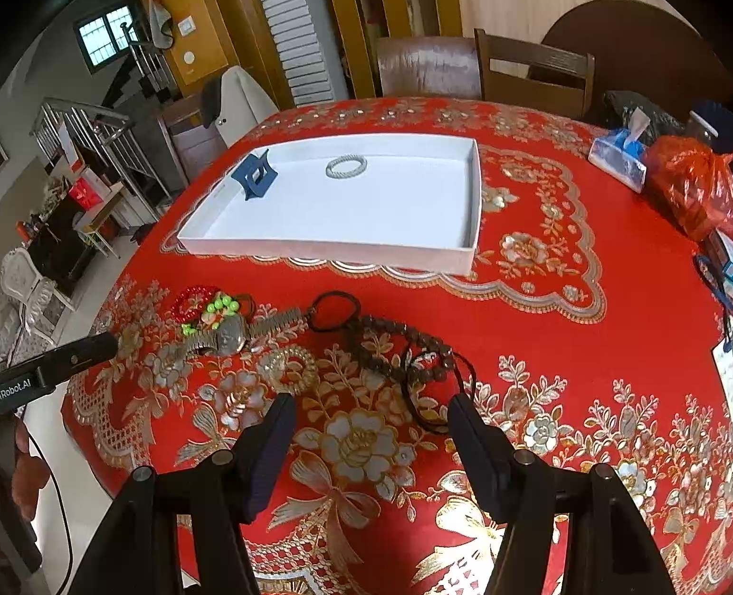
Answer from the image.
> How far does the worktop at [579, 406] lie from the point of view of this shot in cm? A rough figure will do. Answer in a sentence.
I'd estimate 16 cm.
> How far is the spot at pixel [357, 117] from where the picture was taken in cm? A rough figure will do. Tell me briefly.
Approximately 50 cm.
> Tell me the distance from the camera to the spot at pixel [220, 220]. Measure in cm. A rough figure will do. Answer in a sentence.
The spot at pixel [220, 220] sits about 36 cm away.
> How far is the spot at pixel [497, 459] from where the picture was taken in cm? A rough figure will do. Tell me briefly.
7 cm or so.
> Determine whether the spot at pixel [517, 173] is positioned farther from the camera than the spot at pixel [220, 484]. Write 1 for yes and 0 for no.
1
